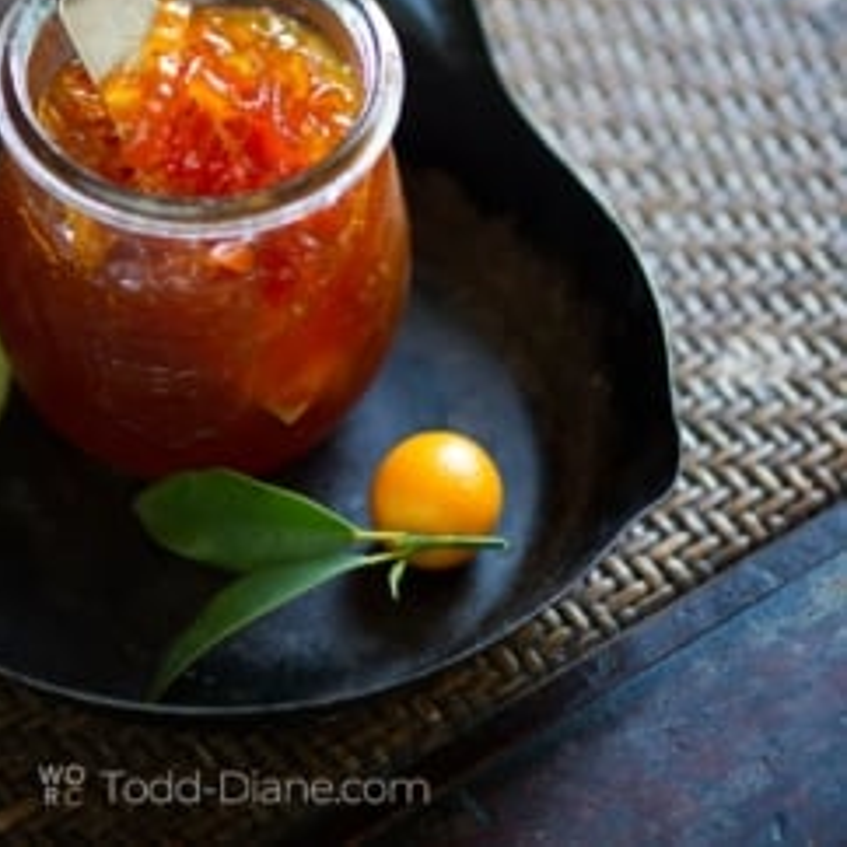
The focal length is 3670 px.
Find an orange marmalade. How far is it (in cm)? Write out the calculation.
Location: (211, 271)
Endpoints: (148, 474), (257, 8)
Size in pixels = √((257 − 148)² + (474 − 8)²) = 479 px
Real size ≈ 8.1 cm
Depth = focal length × real size ÷ size in pixels = 3670 × 8.1 ÷ 479 = 62.1 cm
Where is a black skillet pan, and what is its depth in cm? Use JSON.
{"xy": [470, 176], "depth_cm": 68.6}
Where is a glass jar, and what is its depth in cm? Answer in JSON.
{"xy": [201, 267], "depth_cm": 60.7}
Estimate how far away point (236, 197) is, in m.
0.60
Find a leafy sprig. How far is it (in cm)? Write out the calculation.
Location: (264, 551)
Endpoints: (159, 544), (502, 537)
Size in pixels = √((502 − 159)² + (544 − 537)²) = 343 px
Real size ≈ 5.8 cm
Depth = focal length × real size ÷ size in pixels = 3670 × 5.8 ÷ 343 = 62.1 cm
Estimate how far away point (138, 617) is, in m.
0.64
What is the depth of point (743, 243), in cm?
70.2
